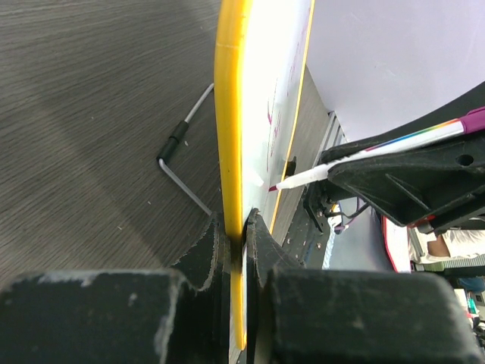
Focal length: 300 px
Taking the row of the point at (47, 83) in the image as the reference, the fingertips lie below it.
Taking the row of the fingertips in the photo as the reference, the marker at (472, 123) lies above it.
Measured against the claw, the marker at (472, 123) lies right.
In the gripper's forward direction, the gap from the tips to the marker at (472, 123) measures 0.060 m.
